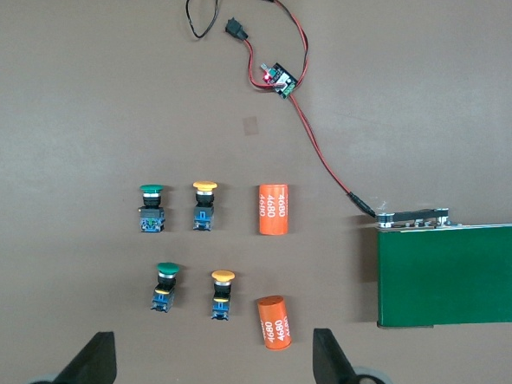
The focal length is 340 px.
Where does the orange cylinder near (272, 309) sit laterally compared with the fingertips? 2.6 inches to the right.
Advance the TCP 10 inches along its approach direction: would it remain short of the yellow-capped button near (222, 276)? Yes or no? Yes.
Do we move right or left to line up with the green-capped button near (168, 268)? Left.
Forward gap along the gripper's pointing direction between gripper tips and the orange cylinder near (272, 309)? 14.6 inches.
How far ahead along the tool axis is the green-capped button near (168, 268) from the TCP? 15.7 inches.
